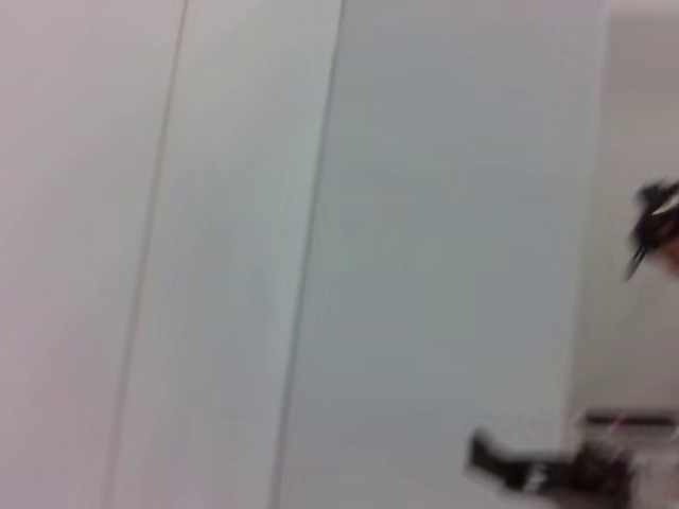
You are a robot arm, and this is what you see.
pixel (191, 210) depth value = 67.0 centimeters
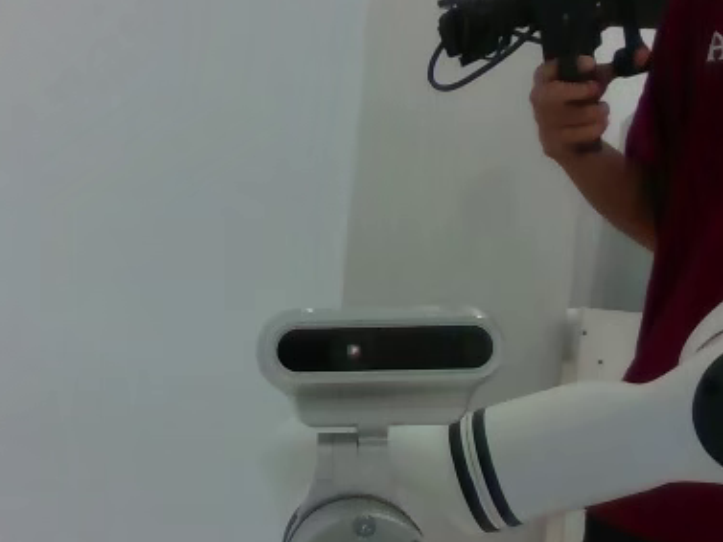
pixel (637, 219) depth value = 117.5 centimeters
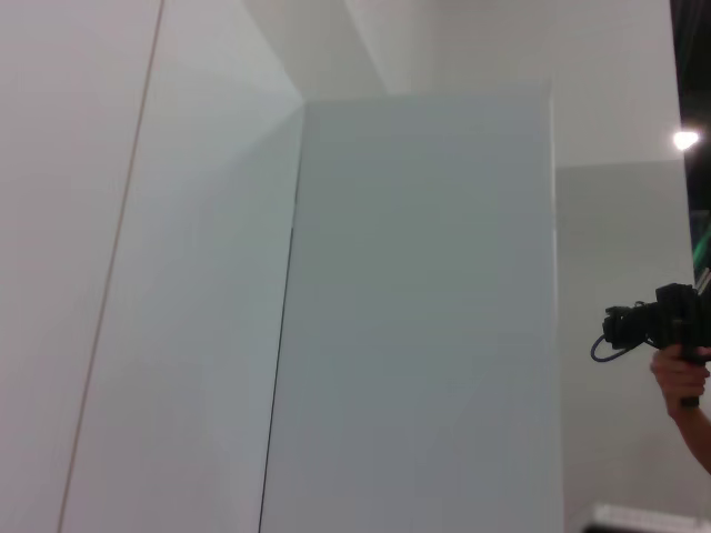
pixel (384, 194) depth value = 103.7 centimeters
